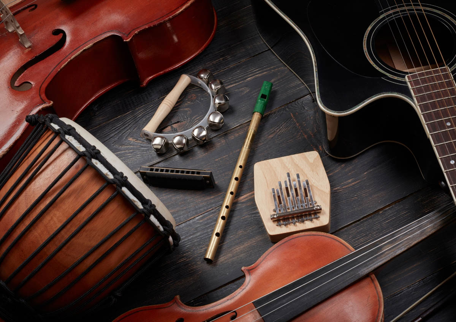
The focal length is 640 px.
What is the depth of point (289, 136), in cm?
93.4
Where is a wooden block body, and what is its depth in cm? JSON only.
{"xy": [279, 173], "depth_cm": 87.2}
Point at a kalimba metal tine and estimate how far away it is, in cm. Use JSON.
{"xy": [292, 193], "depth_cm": 85.3}
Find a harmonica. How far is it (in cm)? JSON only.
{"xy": [177, 178], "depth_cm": 88.9}
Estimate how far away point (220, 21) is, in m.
1.052
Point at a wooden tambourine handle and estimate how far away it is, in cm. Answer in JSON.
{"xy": [167, 105], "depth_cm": 95.1}
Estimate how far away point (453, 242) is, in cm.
83.2
